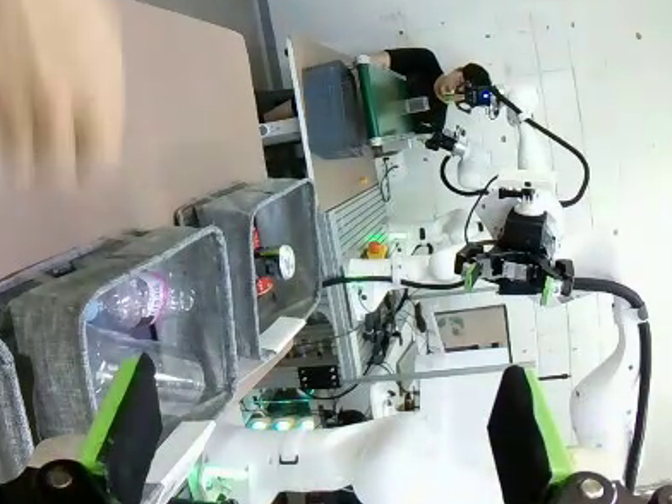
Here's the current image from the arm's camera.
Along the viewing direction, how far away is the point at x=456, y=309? 281.0 centimeters
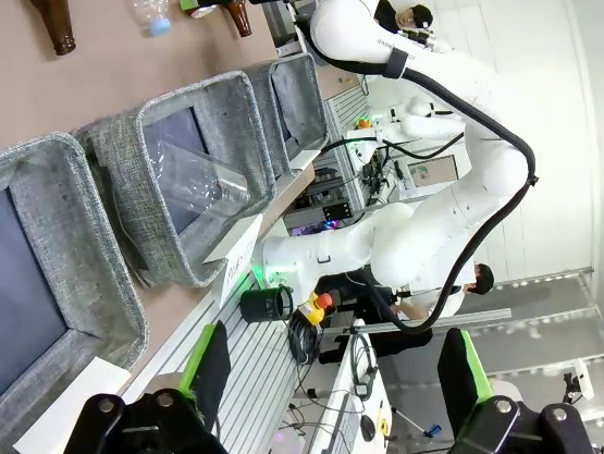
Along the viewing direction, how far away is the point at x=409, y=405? 292.2 centimeters
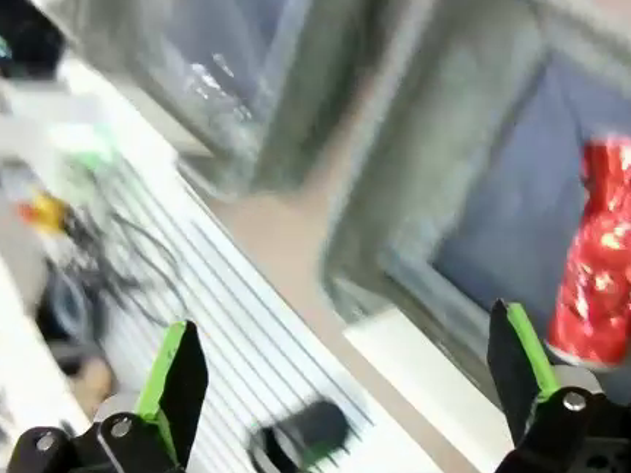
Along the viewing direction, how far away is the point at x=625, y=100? 27.0 centimeters
